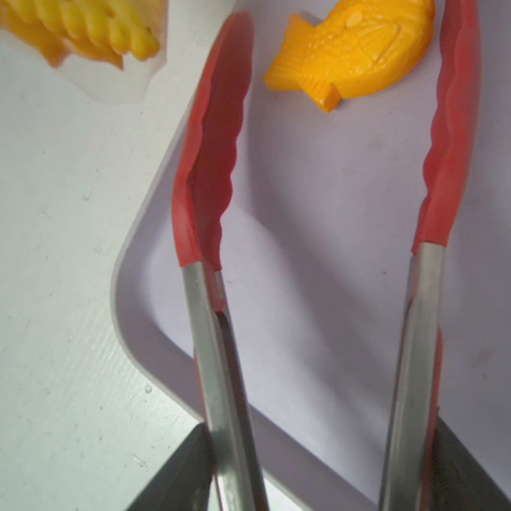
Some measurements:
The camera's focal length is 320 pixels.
(1) Answer right or left: which side of the gripper is the fish cookie on in the image? Format: JSON
Solution: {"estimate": "right"}
(2) Will the fingertips stop short of the fish cookie if the gripper is pushed forward 2 inches? Format: JSON
Solution: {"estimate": true}
